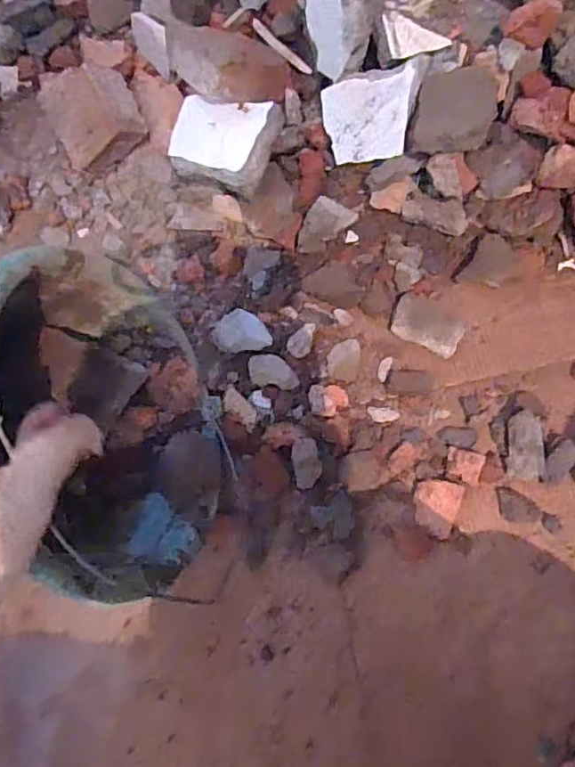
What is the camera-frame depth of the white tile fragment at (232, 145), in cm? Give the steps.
Edges: (174, 123), (271, 153)
True size across the view ≈ 10.0 cm
Apparent size = √((271 - 174)² + (153 - 123)²) = 102 px
Focal length ≈ 560 px
Distance from the camera = focal length × true size / apparent size = 560 × 10.0 / 102 = 54.9 cm
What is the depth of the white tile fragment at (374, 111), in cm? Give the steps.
Edges: (423, 57), (336, 164)
True size across the view ≈ 13.5 cm
Apparent size = √((423 - 336)² + (164 - 57)²) = 138 px
Distance from the camera = focal length × true size / apparent size = 560 × 13.5 / 138 = 54.8 cm
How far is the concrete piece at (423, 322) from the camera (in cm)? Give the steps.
Edges: (394, 308), (461, 341)
True size across the view ≈ 7.9 cm
Apparent size = √((461 - 394)² + (341 - 308)²) = 75 px
Distance from the camera = focal length × true size / apparent size = 560 × 7.9 / 75 = 59.0 cm
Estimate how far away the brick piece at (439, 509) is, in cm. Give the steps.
Edges: (439, 479), (439, 539)
True size across the view ≈ 5.7 cm
Apparent size = 539 - 479 = 60 px
Distance from the camera = focal length × true size / apparent size = 560 × 5.7 / 60 = 53.2 cm
